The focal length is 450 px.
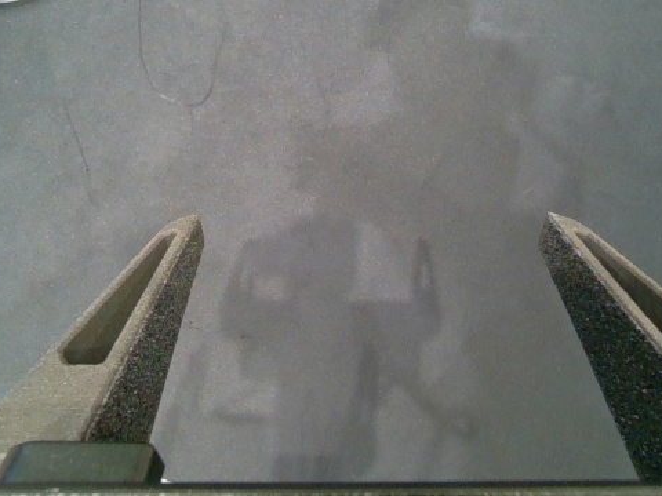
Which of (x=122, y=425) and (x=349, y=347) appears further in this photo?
(x=349, y=347)

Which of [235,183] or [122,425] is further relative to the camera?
[235,183]

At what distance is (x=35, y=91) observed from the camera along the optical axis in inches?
9.93

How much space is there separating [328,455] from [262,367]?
6.9 cm

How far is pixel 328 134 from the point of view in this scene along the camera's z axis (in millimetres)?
262

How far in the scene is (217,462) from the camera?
10.67 inches

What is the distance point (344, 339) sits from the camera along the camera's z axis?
0.27m

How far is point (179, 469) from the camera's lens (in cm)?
27.0

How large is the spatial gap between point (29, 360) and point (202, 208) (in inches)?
5.36

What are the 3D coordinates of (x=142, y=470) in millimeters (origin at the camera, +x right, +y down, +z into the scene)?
(-26, 31, 62)

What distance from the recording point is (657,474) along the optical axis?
0.265 feet

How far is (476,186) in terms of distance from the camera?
269 mm

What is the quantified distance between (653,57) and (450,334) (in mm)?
208

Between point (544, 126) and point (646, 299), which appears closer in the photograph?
point (646, 299)

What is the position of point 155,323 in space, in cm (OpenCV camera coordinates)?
(-3.6, 1.5, 9.1)

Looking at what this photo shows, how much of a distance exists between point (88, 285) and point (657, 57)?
14.43 inches

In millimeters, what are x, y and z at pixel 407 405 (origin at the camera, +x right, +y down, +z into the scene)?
(47, 97, 274)

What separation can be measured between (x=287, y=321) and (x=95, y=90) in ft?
0.57

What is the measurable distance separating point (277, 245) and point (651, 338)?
20.6 cm

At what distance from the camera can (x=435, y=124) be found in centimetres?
26.5

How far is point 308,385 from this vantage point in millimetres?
271
